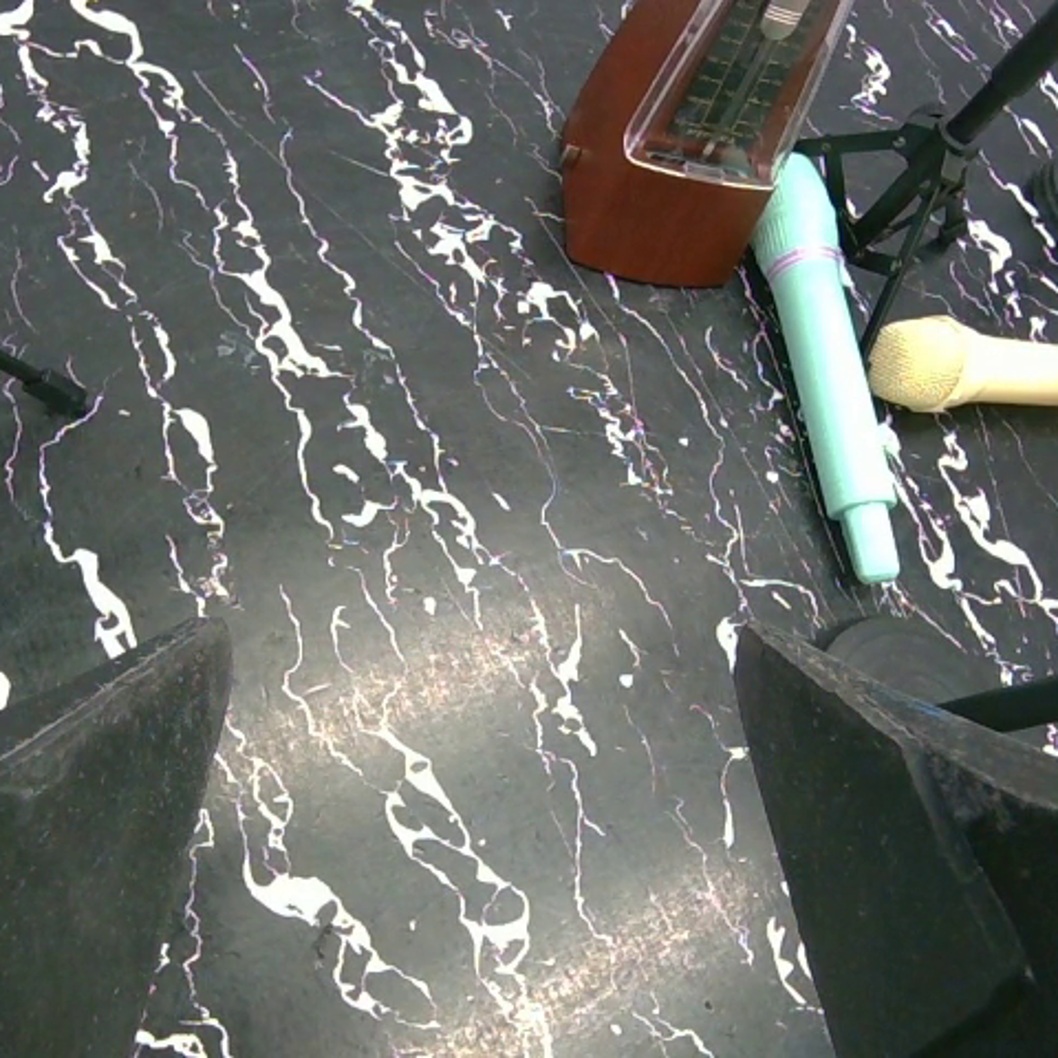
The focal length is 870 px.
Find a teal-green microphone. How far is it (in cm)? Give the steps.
Pixel: (796, 236)
Edge pixels: (794, 378), (861, 363)
Apparent span = sqrt((861 - 794)^2 + (378 - 363)^2) = 69 px
True span ≈ 3.2 cm
Depth = focal length * true span / apparent span = 870 * 3.2 / 69 = 40.3 cm
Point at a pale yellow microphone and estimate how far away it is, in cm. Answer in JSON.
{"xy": [933, 364], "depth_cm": 43.0}
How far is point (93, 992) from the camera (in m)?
0.098
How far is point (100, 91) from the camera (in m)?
0.414
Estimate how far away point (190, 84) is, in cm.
42.9
